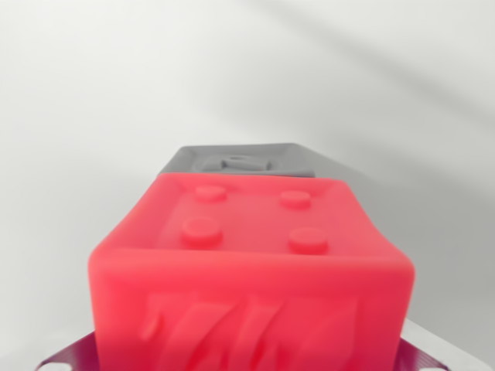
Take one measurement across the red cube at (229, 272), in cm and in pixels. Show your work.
Physical span ~ 5.6 cm
Opposite edges: (89, 272), (414, 272)
Apparent span = 414 - 89 = 325 px
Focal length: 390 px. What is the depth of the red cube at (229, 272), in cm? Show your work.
Depth = focal length * physical span / apparent span = 390 * 5.6 / 325 = 6.7 cm
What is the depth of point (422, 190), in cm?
18.6
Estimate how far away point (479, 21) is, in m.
0.17
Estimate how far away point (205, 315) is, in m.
0.07
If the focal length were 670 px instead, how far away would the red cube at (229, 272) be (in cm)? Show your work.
Depth = focal length * physical span / apparent span = 670 * 5.6 / 325 = 11.5 cm
